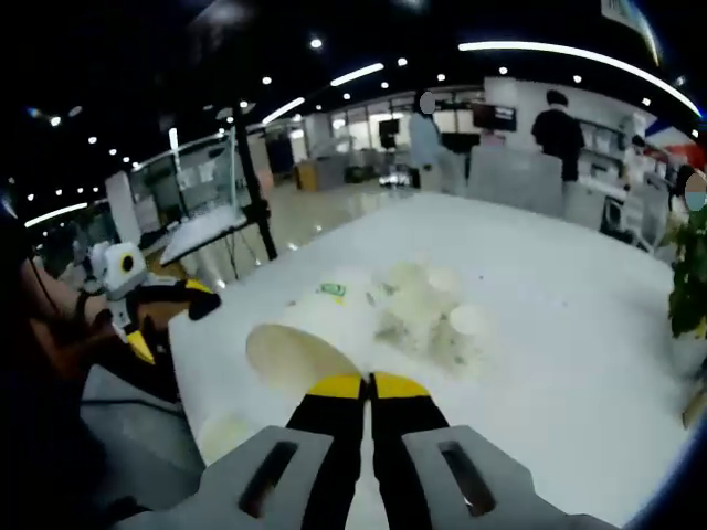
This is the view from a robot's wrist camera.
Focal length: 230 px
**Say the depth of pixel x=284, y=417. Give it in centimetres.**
Roughly 25.0cm.

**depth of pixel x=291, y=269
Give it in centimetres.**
Somewhere near 59.2cm.

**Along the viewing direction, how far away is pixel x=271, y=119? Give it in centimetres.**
The depth is 466.1cm.

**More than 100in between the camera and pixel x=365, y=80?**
yes

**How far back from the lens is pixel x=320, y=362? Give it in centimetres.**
That's 11.0cm.

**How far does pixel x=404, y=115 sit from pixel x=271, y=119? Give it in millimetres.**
~3266mm

